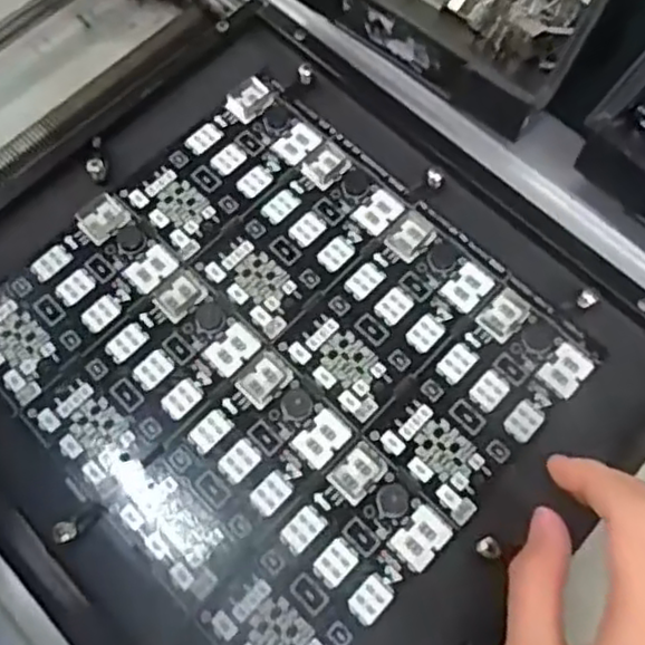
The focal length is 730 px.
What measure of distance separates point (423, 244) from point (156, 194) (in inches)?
5.32

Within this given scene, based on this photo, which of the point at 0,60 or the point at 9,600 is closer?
the point at 9,600

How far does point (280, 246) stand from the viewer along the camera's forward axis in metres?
0.356

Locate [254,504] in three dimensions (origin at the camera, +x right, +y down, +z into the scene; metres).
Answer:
(-0.029, 0.075, 0.317)

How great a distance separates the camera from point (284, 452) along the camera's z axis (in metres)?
0.324

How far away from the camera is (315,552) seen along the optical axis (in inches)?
12.31

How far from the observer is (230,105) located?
378mm

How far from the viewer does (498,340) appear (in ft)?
1.132

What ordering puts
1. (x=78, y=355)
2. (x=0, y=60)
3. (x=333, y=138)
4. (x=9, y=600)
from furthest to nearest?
(x=0, y=60) > (x=333, y=138) > (x=78, y=355) > (x=9, y=600)

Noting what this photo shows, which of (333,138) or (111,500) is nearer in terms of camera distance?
(111,500)

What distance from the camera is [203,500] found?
1.041 ft

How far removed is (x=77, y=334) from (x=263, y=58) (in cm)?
17.6

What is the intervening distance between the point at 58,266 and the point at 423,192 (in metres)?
0.182

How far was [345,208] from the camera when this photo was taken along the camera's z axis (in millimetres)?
363

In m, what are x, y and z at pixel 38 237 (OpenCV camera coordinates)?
(-0.140, -0.042, 0.351)

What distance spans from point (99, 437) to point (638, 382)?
240 millimetres

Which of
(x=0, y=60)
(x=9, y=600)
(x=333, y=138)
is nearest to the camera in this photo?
(x=9, y=600)

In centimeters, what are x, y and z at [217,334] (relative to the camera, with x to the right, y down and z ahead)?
(-4.9, 0.4, 33.9)

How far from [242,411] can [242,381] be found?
0.013m

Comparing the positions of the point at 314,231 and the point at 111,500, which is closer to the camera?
the point at 111,500

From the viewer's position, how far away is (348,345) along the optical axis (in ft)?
1.118

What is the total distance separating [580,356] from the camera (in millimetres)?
344

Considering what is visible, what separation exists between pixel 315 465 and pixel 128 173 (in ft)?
0.560
